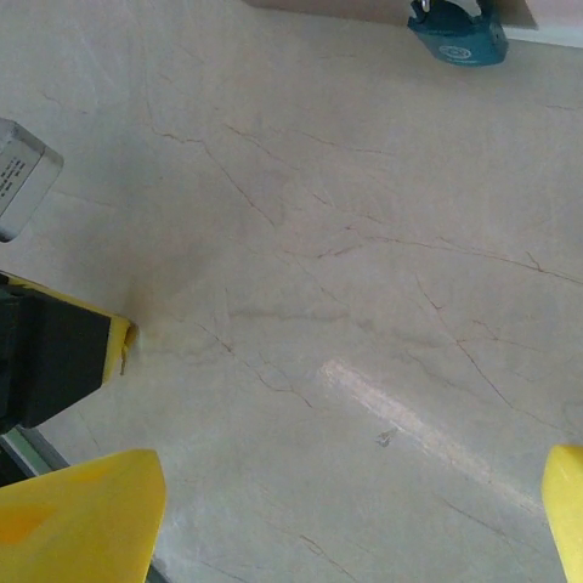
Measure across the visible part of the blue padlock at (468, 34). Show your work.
Real span ≈ 2.6 cm
Opposite edges: (415, 34), (504, 34)
Span in pixels = 504 − 415 = 89 px
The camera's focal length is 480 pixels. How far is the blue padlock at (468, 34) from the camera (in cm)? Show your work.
Depth = focal length × real span ÷ span in pixels = 480 × 2.6 ÷ 89 = 14.0 cm
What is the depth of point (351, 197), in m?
0.196
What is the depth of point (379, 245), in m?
0.193
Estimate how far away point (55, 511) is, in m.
0.068
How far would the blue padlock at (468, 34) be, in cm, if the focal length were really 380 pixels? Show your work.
Depth = focal length × real span ÷ span in pixels = 380 × 2.6 ÷ 89 = 11.1 cm
